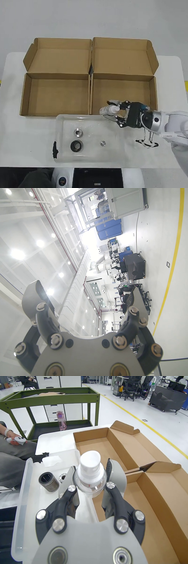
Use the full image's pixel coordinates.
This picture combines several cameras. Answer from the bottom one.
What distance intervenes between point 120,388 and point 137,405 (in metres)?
1.39

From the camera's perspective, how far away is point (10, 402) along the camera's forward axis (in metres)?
0.47

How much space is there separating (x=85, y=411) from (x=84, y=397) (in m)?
2.07

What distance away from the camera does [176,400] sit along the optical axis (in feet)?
7.44

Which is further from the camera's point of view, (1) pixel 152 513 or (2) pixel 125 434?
(2) pixel 125 434

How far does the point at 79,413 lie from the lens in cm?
173.3

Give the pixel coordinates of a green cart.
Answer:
(54, 399)

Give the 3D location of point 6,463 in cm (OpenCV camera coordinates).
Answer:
(-51.2, -3.7, 46.5)

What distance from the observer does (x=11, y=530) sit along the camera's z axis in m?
0.49

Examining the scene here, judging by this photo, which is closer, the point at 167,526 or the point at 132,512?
the point at 132,512

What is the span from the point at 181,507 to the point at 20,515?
0.48 m

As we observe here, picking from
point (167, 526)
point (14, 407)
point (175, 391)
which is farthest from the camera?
point (175, 391)

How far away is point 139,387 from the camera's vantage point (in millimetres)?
3072

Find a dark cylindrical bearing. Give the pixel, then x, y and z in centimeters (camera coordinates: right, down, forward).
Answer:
(48, 481), at (-15.5, 3.9, 28.4)

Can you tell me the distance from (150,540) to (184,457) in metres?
1.81

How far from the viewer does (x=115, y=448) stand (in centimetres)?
45.7

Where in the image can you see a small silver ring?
(62, 477)

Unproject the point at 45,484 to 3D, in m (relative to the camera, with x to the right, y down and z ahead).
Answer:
(-0.164, 0.049, 0.281)

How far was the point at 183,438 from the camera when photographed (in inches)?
66.92

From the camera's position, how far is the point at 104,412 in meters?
2.32
